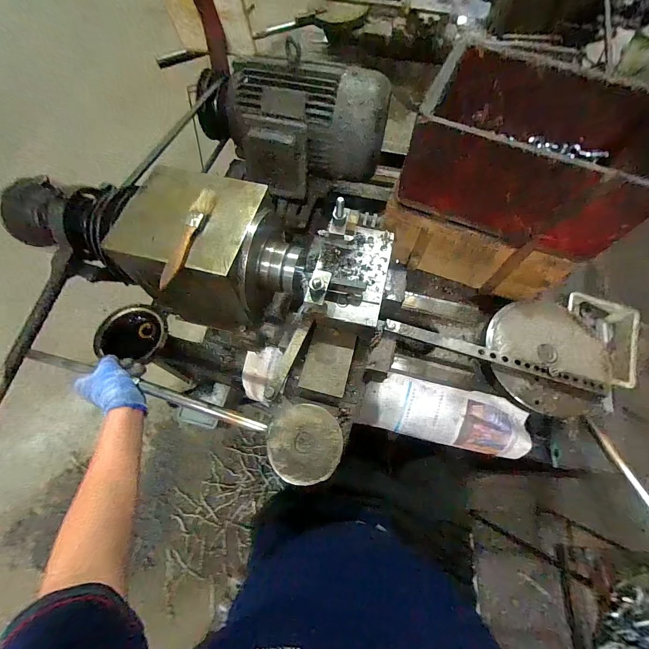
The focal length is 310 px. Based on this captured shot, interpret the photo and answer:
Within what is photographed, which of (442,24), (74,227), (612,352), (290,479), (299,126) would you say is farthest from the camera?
(442,24)

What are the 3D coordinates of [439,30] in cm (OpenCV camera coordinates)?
(32.6, -83.2, 87.2)

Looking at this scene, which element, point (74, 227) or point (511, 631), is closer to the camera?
point (74, 227)

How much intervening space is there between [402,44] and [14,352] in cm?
123.5

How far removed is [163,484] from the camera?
1.173 metres

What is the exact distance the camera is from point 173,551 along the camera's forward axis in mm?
1091

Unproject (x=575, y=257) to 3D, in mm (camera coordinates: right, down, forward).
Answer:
(428, -114, 524)

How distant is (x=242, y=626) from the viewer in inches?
15.06

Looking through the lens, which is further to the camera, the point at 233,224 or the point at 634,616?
the point at 634,616

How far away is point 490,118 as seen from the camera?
59.5cm

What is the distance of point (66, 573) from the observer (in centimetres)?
29.9

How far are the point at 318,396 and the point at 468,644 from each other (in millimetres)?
415

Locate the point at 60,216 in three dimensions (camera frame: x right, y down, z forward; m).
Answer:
(-0.387, -0.158, 0.451)

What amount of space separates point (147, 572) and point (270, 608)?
0.972 meters

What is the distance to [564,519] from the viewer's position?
100.0 cm

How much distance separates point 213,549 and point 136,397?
95.4 centimetres

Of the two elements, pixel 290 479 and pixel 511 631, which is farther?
pixel 511 631

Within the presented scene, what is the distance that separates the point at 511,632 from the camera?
972 millimetres

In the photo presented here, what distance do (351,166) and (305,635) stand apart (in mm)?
767

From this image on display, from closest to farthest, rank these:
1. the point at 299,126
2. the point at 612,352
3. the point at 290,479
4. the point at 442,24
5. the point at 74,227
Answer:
the point at 290,479
the point at 74,227
the point at 299,126
the point at 612,352
the point at 442,24

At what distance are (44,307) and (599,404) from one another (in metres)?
0.830

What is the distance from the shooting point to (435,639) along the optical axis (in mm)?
446

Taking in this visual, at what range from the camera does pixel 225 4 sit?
66.1 centimetres
